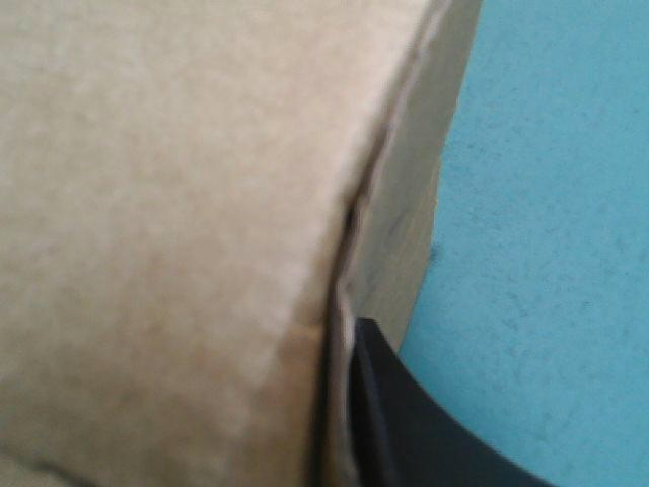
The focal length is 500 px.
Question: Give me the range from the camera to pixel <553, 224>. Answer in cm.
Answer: 23.4 cm

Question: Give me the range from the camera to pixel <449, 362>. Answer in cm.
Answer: 22.4 cm

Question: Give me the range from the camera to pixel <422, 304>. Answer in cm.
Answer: 23.3 cm

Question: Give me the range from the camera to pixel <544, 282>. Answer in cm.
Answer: 22.7 cm

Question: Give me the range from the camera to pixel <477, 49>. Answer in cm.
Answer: 26.5 cm

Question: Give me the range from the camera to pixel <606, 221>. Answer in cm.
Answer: 23.1 cm

